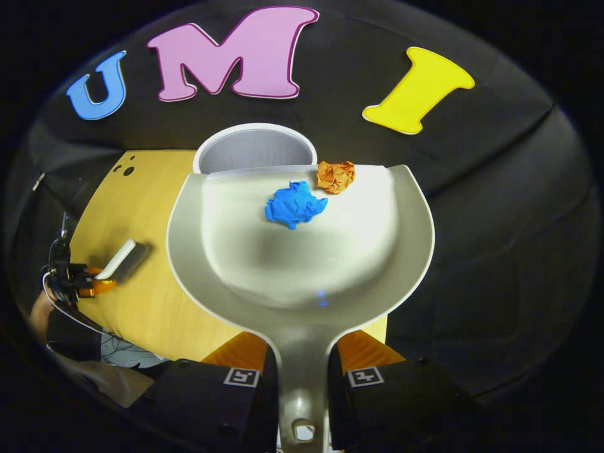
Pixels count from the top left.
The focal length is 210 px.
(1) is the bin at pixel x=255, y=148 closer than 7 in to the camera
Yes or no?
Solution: no
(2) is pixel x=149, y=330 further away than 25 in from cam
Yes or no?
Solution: no
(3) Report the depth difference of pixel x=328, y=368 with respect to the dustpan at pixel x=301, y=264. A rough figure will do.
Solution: -3 in
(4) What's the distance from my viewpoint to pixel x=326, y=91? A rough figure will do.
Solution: 12 in
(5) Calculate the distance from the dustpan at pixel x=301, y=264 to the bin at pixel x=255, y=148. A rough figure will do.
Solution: 15 in
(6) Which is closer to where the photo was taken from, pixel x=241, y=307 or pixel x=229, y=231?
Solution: pixel x=241, y=307
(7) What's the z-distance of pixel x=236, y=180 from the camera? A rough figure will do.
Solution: 7 in
